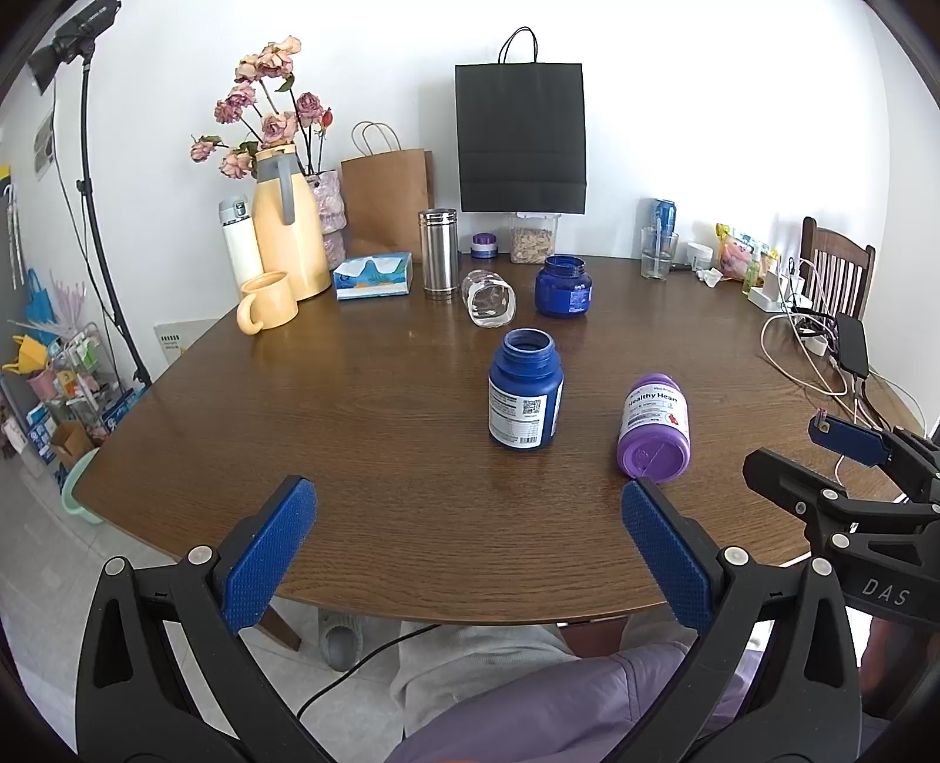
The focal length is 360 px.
Question: If the image is read out row by row starting from the top, is the purple bottle near (x=653, y=428) reached after the yellow mug?
Answer: Yes

Question: If a flash went off at the camera, which object would its light reach last, the upright blue bottle near (x=525, y=398) or the yellow mug?
Answer: The yellow mug

Question: If this photo were flipped top to bottom, would the purple bottle near (x=653, y=428) appear to the right or left of the yellow mug?
Answer: Right

Question: Which side of the image centre is crowded by the yellow mug, left or right?
Answer: Left

Question: By the rule that equal-sized things look smaller with distance, which of two equal-sized objects at these positions would seem largest, the purple bottle near (x=653, y=428) or the yellow mug?
Answer: The purple bottle

